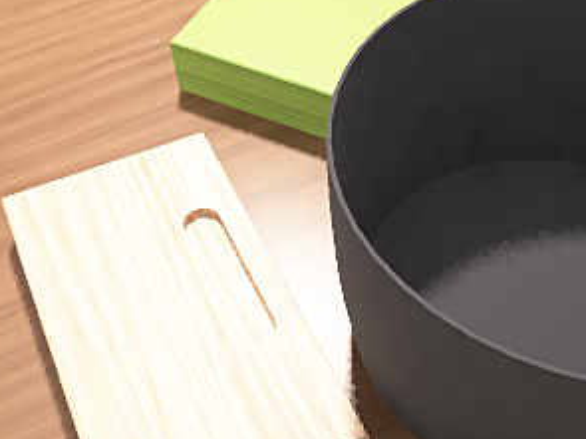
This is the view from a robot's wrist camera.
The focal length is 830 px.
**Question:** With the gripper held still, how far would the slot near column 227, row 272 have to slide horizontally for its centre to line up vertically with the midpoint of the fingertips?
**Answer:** 12.5 centimeters.

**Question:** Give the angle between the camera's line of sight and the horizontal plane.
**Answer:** 50°.

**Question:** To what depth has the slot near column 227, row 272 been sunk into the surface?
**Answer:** 0.4 centimeters.

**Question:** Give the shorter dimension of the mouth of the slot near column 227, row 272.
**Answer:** 1.4 centimeters.

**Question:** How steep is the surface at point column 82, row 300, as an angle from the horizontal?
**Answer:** 0°.

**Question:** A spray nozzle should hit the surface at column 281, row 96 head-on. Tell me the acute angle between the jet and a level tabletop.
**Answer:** 0°.

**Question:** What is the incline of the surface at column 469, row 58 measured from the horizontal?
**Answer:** 87°.

